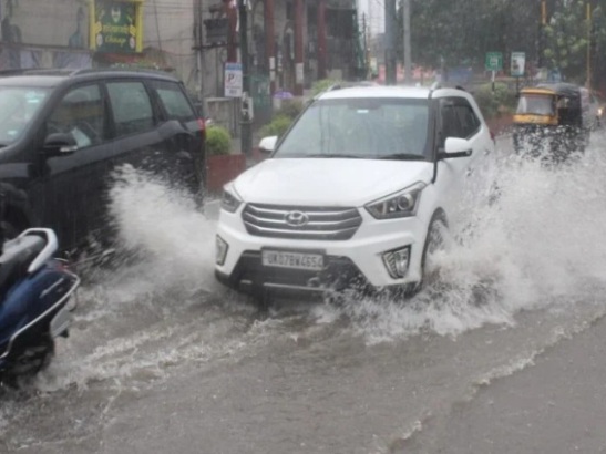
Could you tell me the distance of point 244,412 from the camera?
4754mm

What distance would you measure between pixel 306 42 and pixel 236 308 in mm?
40820

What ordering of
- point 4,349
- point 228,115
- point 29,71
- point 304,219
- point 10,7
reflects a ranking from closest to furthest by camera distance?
point 4,349, point 304,219, point 29,71, point 10,7, point 228,115

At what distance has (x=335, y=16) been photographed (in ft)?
168

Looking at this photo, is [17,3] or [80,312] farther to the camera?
[17,3]

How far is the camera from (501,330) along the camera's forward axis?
627 centimetres

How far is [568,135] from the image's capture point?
2387cm

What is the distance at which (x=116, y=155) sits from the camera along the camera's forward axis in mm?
7584

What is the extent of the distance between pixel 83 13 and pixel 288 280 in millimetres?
24075

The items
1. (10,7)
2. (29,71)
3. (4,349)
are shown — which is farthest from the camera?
(10,7)

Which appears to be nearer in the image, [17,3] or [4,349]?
[4,349]

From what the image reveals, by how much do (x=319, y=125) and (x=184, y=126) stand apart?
5.20 feet

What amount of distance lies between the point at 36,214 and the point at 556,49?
157ft

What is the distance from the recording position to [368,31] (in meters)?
65.1

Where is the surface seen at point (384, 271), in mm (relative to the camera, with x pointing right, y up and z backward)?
(593, -325, -6331)

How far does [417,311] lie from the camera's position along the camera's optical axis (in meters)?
6.54

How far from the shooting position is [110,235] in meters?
7.60

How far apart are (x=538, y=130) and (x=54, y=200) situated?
19.5 m

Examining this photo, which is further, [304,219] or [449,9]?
[449,9]

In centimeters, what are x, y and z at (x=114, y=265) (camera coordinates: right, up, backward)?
(-170, -34, -786)

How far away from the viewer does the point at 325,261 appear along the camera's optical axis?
6.30 metres

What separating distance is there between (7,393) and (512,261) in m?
4.49

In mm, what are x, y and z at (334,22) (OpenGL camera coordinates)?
(1819, 11992, -51274)
